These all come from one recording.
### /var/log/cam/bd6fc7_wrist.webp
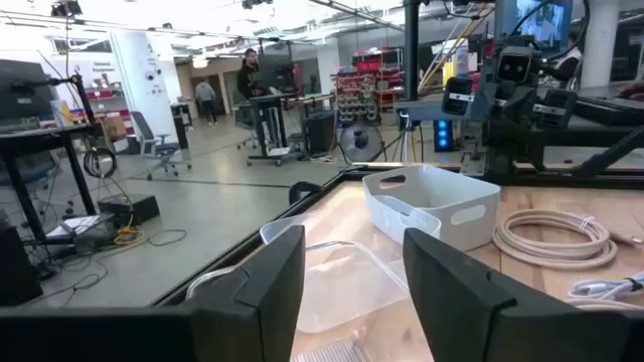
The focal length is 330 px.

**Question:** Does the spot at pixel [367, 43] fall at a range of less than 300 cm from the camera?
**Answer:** No

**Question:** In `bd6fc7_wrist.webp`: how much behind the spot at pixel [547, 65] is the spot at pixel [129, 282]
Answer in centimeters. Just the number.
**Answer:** 161

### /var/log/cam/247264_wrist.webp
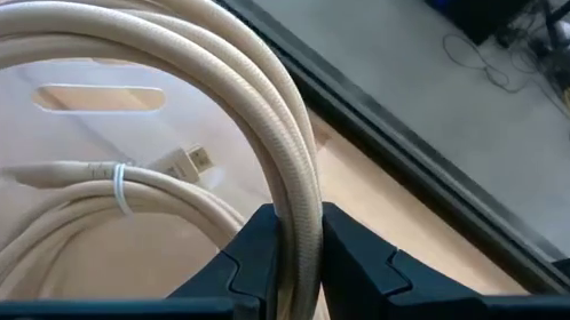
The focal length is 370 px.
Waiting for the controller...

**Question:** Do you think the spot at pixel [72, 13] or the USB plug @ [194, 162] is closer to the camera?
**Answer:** spot at pixel [72, 13]

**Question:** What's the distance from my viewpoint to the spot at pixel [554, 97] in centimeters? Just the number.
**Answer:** 243

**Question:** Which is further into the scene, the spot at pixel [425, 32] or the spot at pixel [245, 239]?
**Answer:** spot at pixel [425, 32]

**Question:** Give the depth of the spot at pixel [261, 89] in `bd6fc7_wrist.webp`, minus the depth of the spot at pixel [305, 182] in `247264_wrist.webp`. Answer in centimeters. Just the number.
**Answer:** 427

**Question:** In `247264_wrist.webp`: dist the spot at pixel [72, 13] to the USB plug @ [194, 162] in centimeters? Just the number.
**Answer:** 17

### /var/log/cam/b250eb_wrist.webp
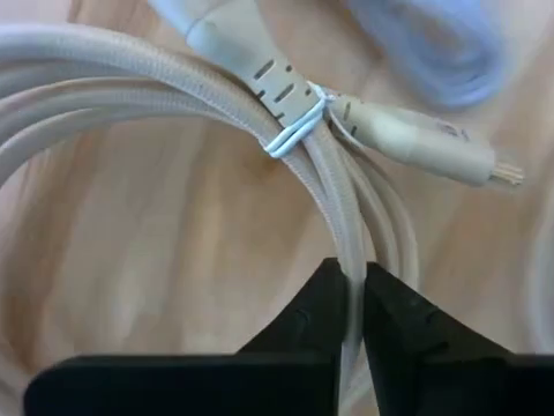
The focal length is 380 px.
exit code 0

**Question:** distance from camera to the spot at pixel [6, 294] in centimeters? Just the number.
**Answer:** 14

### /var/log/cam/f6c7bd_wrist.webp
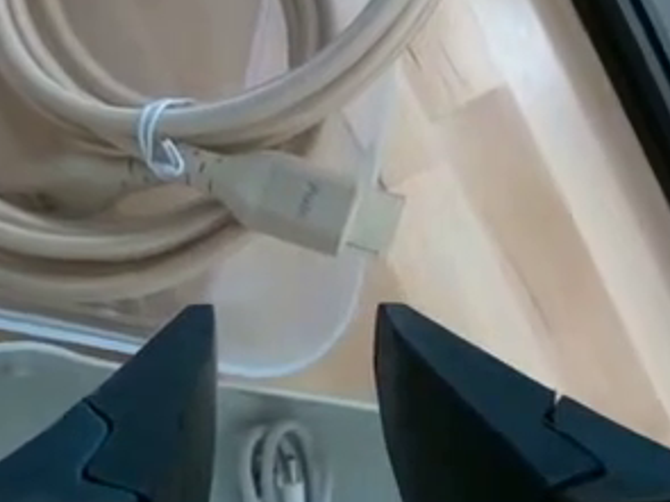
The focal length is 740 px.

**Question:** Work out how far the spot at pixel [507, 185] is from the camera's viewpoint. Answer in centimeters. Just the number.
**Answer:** 30

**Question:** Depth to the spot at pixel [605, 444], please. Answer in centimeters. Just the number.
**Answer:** 7

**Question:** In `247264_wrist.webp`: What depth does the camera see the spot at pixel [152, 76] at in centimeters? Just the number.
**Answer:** 26

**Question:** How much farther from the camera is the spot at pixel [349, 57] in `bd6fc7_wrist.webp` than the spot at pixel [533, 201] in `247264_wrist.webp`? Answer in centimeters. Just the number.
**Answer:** 289

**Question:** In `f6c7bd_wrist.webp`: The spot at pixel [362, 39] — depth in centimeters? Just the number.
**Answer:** 17

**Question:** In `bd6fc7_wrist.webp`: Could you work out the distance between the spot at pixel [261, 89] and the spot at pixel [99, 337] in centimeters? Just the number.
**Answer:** 458

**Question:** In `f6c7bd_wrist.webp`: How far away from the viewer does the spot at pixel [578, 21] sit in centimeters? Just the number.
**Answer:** 33

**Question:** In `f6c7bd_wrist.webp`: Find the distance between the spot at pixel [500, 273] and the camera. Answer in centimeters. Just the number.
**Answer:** 30

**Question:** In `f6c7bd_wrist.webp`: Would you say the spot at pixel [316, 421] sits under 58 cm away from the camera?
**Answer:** Yes

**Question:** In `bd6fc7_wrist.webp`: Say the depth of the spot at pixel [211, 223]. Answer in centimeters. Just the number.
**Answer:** 271

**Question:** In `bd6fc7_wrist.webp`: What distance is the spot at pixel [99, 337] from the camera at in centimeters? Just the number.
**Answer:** 4

